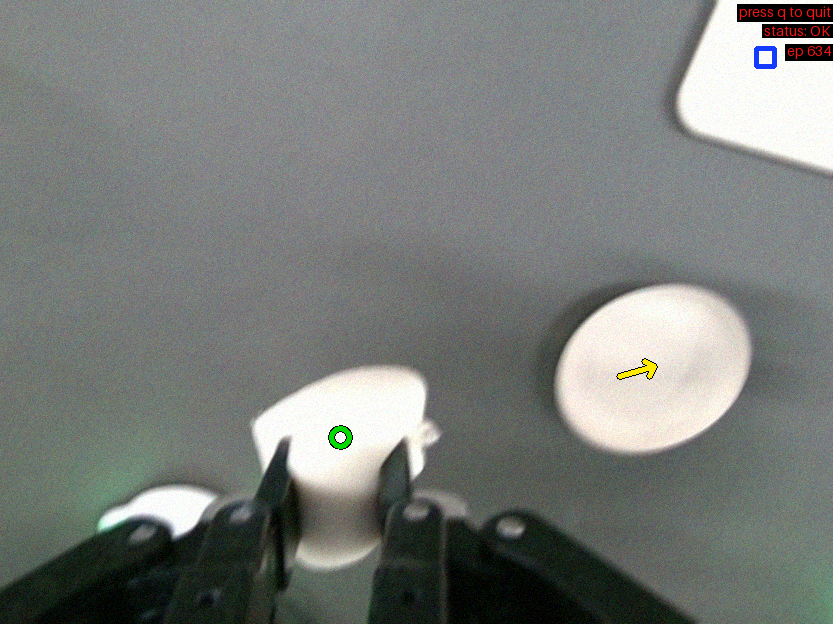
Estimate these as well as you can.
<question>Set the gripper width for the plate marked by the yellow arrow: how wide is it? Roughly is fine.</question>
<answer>It's about 21 cm across.</answer>
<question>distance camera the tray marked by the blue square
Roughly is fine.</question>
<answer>49 cm, roughly.</answer>
